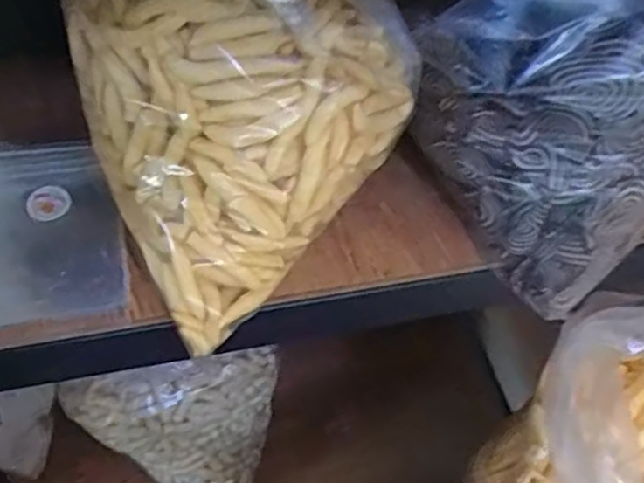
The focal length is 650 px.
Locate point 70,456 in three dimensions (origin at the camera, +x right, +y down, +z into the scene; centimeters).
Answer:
(-32.2, 27.5, 82.1)

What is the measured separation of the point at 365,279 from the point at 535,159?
0.134 m

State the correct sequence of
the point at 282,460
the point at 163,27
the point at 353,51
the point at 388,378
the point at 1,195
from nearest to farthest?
1. the point at 163,27
2. the point at 353,51
3. the point at 1,195
4. the point at 282,460
5. the point at 388,378

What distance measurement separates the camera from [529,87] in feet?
1.258

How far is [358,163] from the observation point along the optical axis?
0.398 m

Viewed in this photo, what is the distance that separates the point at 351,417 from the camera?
0.939 meters

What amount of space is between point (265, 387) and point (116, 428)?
0.170 meters

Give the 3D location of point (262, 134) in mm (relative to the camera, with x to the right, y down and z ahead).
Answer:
(-33, -60, 360)

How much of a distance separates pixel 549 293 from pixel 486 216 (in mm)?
69

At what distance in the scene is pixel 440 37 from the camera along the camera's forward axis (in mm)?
401

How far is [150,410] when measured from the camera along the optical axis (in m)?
0.699

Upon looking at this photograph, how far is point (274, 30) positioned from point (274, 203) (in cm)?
9.9

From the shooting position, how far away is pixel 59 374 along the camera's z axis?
42.8cm

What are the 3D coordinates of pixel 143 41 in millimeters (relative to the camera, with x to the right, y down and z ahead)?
(-99, -111, 349)

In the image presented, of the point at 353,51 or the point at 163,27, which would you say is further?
the point at 353,51

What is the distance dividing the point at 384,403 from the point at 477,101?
641 millimetres

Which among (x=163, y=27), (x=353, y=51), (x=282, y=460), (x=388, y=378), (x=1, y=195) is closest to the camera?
(x=163, y=27)

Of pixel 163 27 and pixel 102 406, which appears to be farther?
pixel 102 406

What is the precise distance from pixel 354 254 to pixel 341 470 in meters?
0.525

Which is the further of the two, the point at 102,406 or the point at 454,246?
the point at 102,406

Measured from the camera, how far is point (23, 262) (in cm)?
42.1

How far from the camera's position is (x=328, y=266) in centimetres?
45.2

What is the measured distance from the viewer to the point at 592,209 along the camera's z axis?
418 mm
